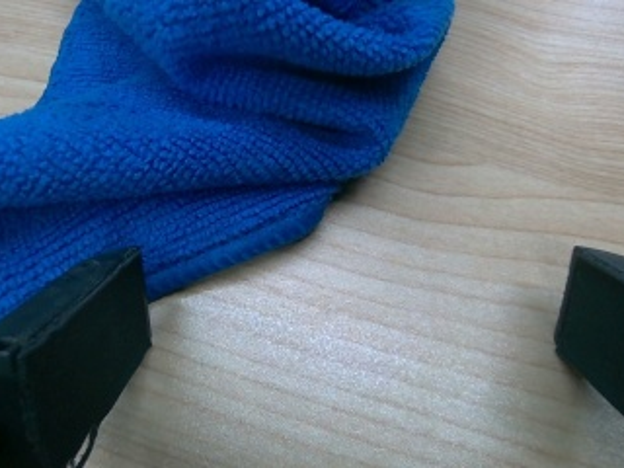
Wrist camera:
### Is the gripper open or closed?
The gripper is open.

### Which is the more distant of the spot at pixel (416, 227) and the blue cloth at (143, 137)?
spot at pixel (416, 227)

### How far is the spot at pixel (155, 369) from me, looking through this camera? Use centimeters. Leave out the unit.
9.6

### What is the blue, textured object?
Towel

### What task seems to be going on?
Picking up or folding a cloth

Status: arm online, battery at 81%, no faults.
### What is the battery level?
The battery is at 81%.

